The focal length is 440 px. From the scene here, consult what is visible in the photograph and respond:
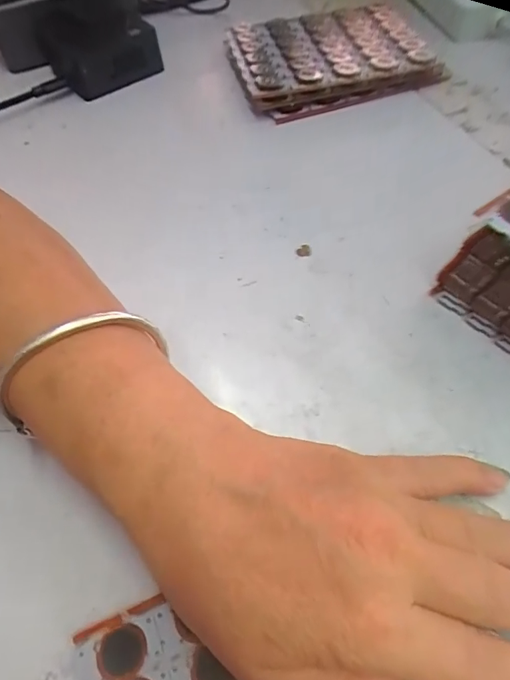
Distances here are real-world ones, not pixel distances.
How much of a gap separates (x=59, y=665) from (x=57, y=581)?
1.12 inches

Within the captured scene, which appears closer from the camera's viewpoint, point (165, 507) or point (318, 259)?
point (165, 507)

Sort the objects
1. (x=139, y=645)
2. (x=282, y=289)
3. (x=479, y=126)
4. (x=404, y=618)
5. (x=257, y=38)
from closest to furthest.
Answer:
(x=404, y=618), (x=139, y=645), (x=282, y=289), (x=479, y=126), (x=257, y=38)

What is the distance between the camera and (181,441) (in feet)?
0.50

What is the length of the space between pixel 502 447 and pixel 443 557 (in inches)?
2.95

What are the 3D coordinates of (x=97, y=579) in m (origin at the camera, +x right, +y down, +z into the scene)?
(-0.063, 0.096, 0.174)

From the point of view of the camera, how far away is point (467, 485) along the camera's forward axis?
178 millimetres

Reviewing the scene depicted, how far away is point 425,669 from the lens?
0.13 meters

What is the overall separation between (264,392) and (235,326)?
4.2cm

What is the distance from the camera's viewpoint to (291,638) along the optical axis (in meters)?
0.13

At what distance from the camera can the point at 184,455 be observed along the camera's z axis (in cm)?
14.8

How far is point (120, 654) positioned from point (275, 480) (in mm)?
89

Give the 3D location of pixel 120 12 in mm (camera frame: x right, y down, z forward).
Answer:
(-98, -238, 324)

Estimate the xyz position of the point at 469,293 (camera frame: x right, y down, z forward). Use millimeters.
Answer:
(109, -24, 222)

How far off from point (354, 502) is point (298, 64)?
1.085 ft

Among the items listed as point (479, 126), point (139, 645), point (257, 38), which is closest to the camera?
point (139, 645)

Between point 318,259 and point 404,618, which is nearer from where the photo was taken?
point 404,618

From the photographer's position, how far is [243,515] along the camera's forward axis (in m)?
0.14

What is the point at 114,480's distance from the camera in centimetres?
14.5

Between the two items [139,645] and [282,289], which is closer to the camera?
[139,645]

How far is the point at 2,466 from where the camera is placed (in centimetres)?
20.1

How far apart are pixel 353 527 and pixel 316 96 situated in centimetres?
31.0

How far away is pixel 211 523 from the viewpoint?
137mm
